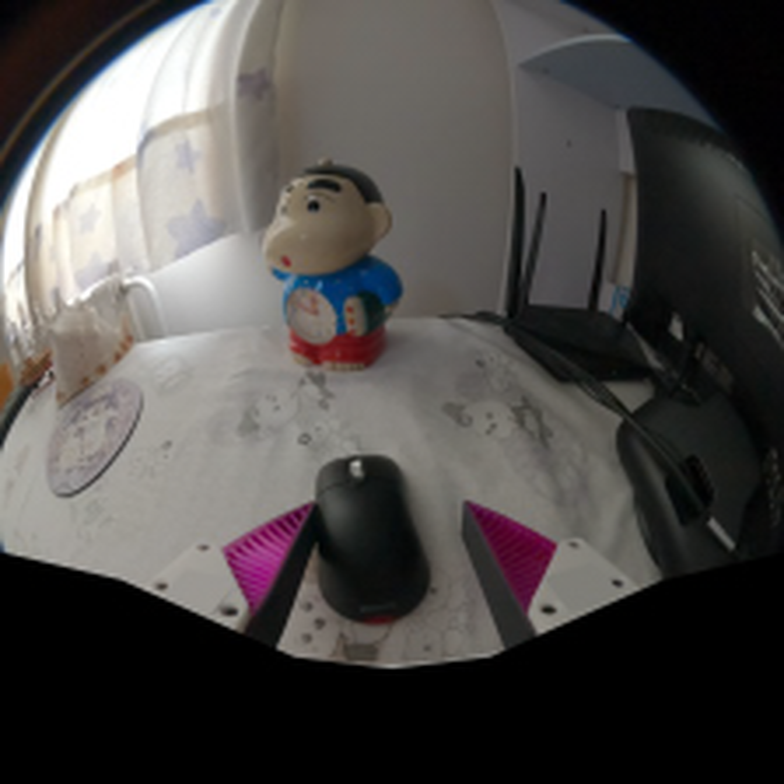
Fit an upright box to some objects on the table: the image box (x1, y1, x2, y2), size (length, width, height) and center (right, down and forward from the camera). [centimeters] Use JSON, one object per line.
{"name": "black computer mouse", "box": [315, 455, 430, 623], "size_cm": [10.9, 6.5, 3.3], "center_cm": [-1.6, 9.1, 17.6]}

